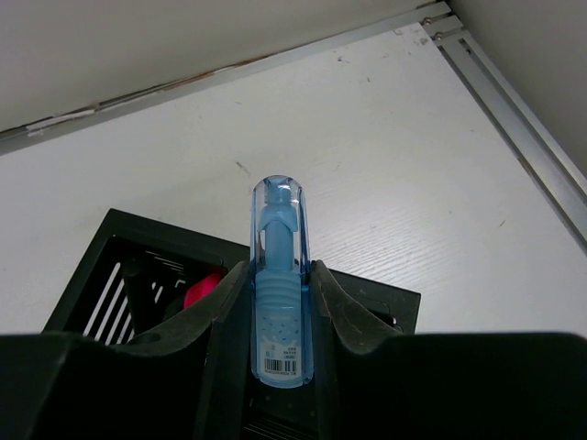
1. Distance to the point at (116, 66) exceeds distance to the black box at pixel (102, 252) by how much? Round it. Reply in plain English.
Close to 8 inches.
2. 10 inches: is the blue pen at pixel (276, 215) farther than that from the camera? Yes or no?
No.
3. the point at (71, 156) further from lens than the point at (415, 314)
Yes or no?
Yes.
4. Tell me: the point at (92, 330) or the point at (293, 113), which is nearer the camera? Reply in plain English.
Looks like the point at (92, 330).
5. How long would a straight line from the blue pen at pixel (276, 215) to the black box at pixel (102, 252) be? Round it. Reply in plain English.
Around 5 inches, point to point.
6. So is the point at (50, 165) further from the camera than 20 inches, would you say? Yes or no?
No.
